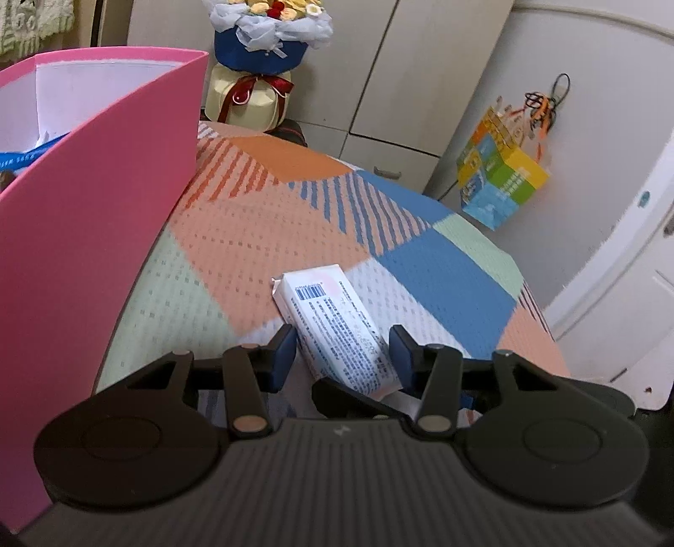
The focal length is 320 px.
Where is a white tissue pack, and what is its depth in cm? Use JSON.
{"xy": [342, 346], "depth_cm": 15.0}
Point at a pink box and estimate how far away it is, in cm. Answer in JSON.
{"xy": [83, 217], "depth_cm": 8.9}
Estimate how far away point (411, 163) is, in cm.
100.4
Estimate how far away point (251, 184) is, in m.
0.273
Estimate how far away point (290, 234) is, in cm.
23.8
